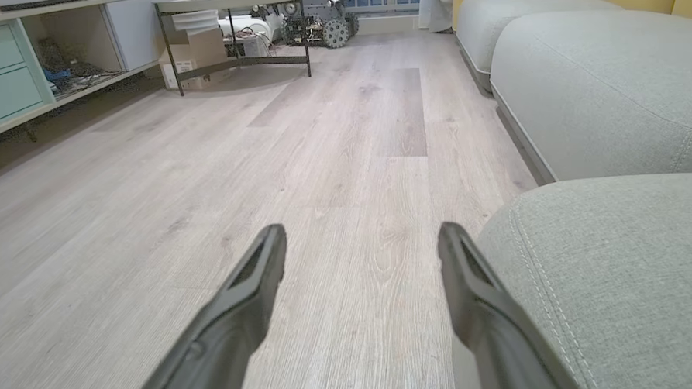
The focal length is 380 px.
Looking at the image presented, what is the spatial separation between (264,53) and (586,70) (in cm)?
231.5

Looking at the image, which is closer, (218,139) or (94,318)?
(94,318)

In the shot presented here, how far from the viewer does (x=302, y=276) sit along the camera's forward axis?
2.618ft

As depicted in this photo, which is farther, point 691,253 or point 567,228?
point 567,228

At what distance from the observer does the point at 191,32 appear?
6.442 ft

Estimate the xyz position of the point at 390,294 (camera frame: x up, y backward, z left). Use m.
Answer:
(-0.187, -0.733, -0.083)

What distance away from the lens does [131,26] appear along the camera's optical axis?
73.04 inches

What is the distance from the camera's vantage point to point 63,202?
1169 mm

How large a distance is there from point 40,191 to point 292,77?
1330 millimetres

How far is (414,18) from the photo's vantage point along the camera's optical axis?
10.553ft

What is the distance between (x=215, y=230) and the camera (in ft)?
3.17

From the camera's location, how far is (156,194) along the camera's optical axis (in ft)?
3.76

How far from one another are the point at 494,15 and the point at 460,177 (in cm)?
82.0

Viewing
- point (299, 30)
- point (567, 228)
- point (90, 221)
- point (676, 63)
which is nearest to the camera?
point (567, 228)

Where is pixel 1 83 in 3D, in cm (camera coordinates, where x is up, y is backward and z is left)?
(38.3, -132.3, 118.4)

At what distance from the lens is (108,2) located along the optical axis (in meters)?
1.71

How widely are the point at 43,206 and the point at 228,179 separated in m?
0.54

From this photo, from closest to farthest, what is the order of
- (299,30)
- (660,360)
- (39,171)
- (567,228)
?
(660,360) → (567,228) → (39,171) → (299,30)

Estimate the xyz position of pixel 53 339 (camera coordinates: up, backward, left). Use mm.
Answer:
(-261, -721, 529)

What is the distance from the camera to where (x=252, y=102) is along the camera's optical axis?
1.83 meters

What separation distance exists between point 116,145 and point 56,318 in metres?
0.94

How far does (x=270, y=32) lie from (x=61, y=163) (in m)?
1.93

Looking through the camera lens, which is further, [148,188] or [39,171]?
[39,171]
